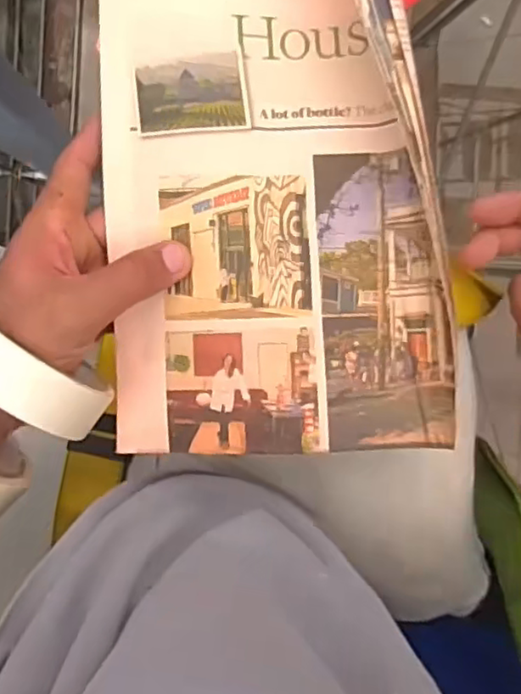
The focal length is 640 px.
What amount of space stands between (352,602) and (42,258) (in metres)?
0.192

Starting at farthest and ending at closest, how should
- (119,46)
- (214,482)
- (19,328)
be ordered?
(214,482) > (119,46) > (19,328)

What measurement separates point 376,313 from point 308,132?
0.099 metres

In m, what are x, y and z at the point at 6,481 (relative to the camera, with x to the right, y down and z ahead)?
(-0.120, 0.063, 0.306)

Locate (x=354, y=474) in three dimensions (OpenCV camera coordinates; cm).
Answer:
(5.0, 6.8, 35.8)

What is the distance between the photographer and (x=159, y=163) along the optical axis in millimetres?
310

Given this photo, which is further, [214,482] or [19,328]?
[214,482]

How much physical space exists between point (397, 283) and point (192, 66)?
6.04 inches

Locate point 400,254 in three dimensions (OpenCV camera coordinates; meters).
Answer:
(0.071, -0.047, 0.325)

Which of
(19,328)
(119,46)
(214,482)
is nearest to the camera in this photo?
(19,328)

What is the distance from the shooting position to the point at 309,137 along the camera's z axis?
12.62 inches

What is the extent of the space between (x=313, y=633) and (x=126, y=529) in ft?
0.357

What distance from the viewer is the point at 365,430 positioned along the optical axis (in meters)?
0.327

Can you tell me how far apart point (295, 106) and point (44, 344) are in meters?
0.174

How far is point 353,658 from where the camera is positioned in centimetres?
22.4

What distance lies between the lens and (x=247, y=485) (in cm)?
37.2

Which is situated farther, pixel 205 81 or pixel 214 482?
pixel 214 482

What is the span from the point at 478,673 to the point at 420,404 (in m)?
0.203

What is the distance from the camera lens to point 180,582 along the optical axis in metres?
0.253

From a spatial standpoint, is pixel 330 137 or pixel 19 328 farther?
pixel 330 137

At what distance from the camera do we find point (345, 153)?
12.67 inches

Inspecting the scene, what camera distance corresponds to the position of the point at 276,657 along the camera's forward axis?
0.692ft

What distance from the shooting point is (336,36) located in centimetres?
32.6
